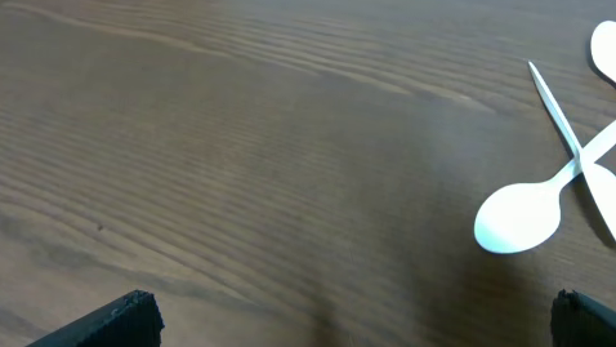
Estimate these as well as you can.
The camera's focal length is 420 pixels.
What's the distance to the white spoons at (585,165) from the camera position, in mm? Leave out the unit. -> 232
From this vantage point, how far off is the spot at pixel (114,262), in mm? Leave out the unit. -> 253
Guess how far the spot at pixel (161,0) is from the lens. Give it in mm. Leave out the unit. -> 447
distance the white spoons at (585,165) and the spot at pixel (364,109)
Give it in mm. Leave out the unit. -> 149
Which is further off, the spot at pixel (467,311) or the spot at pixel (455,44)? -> spot at pixel (455,44)
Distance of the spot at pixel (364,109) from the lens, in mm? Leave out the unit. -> 304
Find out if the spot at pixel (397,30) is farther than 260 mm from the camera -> Yes
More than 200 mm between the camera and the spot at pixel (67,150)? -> Yes
